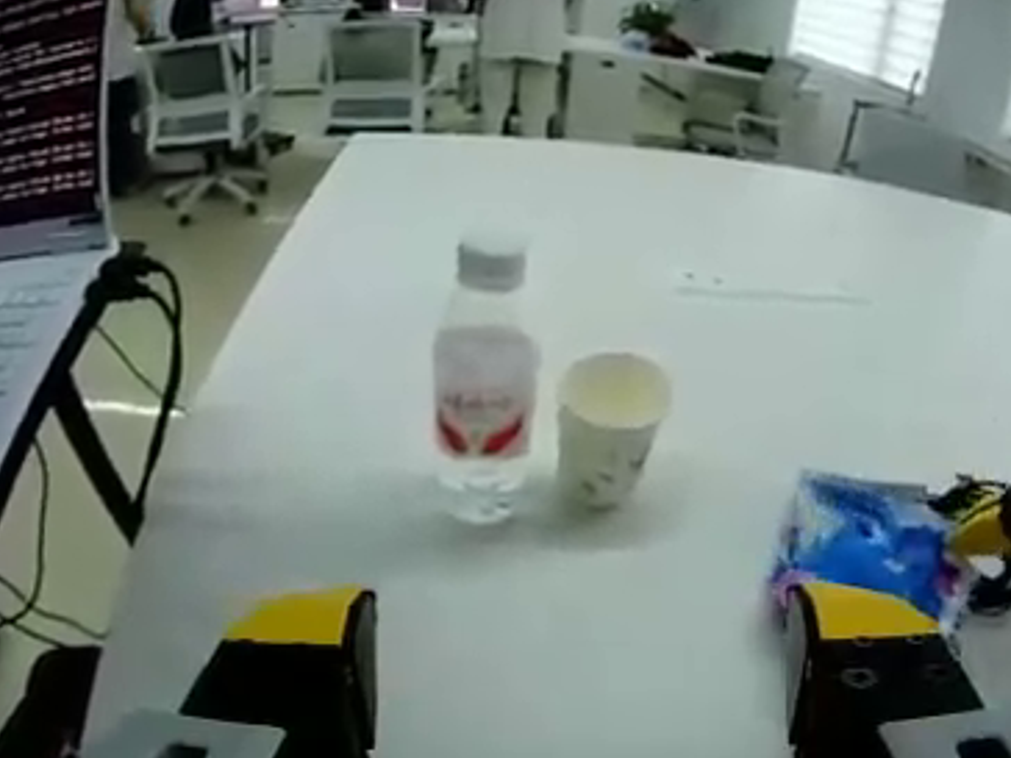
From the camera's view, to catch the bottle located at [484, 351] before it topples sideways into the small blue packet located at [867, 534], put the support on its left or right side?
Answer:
right
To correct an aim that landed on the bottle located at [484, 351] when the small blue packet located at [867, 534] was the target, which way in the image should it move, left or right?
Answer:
right
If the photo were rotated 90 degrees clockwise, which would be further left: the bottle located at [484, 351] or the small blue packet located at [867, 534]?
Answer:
the small blue packet
